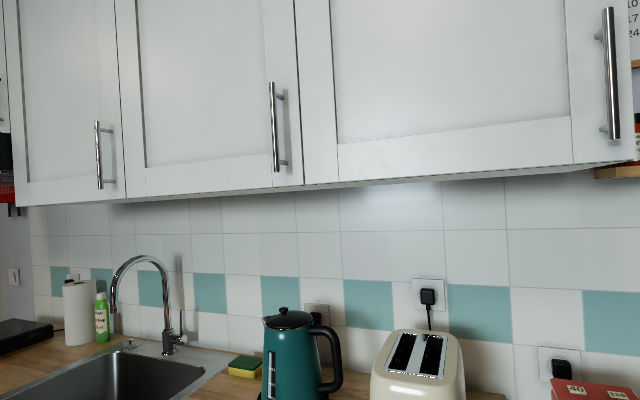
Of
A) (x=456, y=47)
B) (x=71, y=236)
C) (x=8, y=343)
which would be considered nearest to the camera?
(x=456, y=47)

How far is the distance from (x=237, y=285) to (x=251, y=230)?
20.0 cm

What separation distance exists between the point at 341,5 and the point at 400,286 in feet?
2.287

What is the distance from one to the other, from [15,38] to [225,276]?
3.192 feet

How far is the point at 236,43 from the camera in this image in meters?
0.715

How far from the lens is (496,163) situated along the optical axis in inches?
20.51

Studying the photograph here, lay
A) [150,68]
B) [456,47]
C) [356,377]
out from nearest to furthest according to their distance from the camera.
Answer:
1. [456,47]
2. [150,68]
3. [356,377]

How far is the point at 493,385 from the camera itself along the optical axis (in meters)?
0.846

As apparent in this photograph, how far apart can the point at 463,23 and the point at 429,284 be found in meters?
0.620

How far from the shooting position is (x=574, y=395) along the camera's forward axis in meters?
0.614

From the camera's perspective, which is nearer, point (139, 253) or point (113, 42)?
point (113, 42)

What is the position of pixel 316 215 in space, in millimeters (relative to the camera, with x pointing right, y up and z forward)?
(-11, -47, 1026)

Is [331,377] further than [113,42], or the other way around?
[331,377]

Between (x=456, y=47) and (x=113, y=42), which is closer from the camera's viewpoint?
(x=456, y=47)

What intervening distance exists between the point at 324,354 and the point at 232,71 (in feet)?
2.726

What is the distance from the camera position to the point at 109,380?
120.4 centimetres

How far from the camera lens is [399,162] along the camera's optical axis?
1.901 ft

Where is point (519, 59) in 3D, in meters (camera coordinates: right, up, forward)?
(0.303, 0.213, 0.512)

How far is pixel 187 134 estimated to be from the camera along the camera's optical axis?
2.543 feet

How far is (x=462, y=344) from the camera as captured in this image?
872 millimetres

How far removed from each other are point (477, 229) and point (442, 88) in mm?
438

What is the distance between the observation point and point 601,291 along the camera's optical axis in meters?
0.755

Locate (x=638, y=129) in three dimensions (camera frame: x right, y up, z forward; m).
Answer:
(0.605, 0.134, 0.641)
